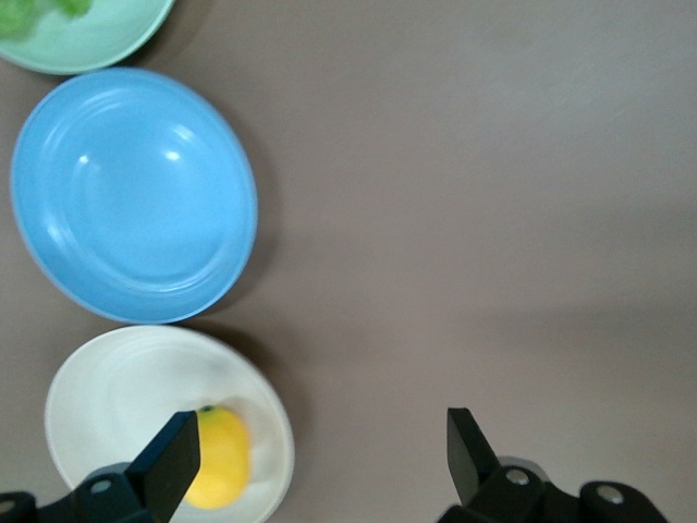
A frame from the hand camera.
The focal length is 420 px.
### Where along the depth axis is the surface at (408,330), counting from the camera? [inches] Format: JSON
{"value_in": 14.1}

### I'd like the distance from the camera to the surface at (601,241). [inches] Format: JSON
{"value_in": 12.9}

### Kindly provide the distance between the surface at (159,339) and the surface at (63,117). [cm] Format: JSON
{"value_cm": 18.8}

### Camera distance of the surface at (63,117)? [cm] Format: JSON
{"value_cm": 31.3}

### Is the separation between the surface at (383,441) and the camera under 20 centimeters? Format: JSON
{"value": false}

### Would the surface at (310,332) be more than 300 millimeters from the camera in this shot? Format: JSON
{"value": true}

